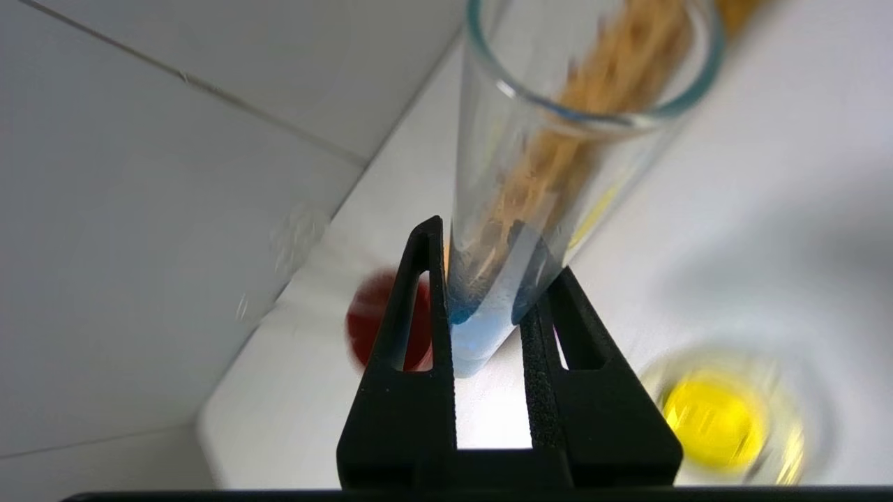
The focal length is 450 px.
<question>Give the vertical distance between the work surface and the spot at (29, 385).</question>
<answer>7.4in</answer>
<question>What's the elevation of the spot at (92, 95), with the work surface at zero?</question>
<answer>9.4in</answer>
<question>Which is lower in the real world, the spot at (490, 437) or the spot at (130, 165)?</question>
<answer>The spot at (490, 437)</answer>
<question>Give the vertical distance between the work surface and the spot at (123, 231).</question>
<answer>7.1in</answer>
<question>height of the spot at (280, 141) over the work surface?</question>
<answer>4.0in</answer>
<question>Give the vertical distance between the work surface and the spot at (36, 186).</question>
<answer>9.6in</answer>
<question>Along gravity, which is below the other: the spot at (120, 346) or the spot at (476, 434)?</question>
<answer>The spot at (476, 434)</answer>
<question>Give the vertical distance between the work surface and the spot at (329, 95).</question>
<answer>3.4in</answer>
